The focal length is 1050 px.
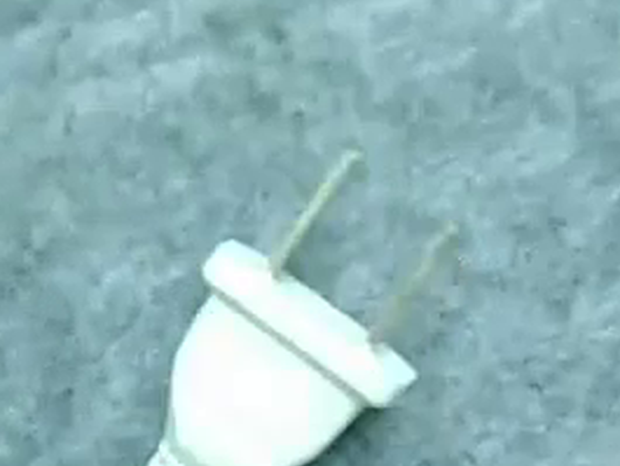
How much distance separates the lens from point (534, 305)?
0.14m

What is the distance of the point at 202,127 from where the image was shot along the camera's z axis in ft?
0.43

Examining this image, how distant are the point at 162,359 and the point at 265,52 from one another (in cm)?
4.0

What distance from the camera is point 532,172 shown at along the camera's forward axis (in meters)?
0.14

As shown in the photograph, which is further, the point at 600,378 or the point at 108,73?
the point at 600,378

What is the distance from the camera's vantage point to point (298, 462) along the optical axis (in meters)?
0.12

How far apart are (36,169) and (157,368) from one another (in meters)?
0.03

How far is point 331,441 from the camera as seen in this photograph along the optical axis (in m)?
0.13

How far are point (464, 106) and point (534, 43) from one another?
12 millimetres

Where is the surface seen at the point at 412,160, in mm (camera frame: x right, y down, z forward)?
(13, -9, 137)

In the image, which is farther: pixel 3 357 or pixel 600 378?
pixel 600 378

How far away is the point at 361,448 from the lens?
13.9 centimetres

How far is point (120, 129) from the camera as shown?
0.417 feet

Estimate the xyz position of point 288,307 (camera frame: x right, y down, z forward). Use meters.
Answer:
(-0.002, 0.009, 0.120)

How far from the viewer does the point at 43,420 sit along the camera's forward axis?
0.417 feet

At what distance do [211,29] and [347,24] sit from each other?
0.055 feet

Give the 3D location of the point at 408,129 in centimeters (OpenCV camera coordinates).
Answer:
(1.2, -1.3, 13.7)

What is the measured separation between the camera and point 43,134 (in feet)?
0.41

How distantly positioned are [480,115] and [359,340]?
0.04m
